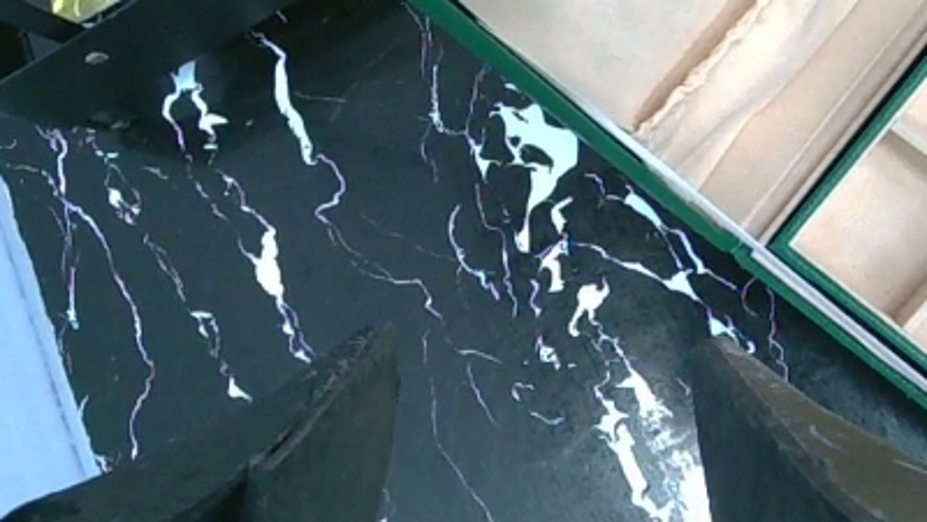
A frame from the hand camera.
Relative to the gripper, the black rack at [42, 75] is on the left.
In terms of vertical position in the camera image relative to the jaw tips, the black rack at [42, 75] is further up.
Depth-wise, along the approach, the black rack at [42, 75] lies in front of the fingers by 0.182 m.
